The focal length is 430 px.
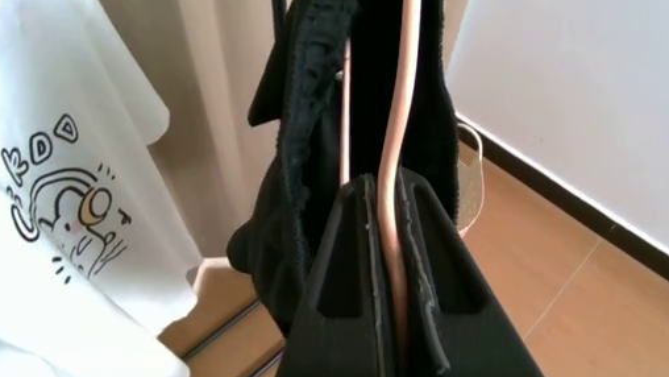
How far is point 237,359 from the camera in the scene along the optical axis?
1.15m

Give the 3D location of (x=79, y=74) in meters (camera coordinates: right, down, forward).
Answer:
(-0.306, -0.137, 0.534)

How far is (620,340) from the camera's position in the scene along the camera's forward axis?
3.900ft

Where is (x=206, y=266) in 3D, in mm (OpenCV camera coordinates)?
(-395, 241, 1336)

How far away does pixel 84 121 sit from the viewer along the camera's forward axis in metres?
0.54

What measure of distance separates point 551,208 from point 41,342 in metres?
1.55

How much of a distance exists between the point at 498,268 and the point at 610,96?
1.998ft

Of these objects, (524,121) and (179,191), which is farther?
(524,121)

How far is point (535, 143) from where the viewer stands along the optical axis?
152.8 cm

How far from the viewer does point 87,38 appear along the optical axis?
54.8cm

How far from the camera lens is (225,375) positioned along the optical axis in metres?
1.11

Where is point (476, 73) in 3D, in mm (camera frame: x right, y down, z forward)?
(520, -424, 1586)

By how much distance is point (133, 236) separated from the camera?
0.67 metres

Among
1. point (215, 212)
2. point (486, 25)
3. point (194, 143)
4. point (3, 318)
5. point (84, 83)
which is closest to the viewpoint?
point (3, 318)

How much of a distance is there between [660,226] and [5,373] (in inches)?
63.11

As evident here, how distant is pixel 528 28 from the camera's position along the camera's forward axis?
134.0 cm

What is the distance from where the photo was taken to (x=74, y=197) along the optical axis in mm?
545

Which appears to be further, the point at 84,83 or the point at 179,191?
the point at 179,191

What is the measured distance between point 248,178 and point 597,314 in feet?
3.64

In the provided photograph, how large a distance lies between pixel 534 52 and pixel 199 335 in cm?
132.3

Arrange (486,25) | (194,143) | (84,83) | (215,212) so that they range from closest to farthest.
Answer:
(84,83), (194,143), (215,212), (486,25)

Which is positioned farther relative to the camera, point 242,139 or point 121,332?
point 242,139

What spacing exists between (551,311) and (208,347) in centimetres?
99.7
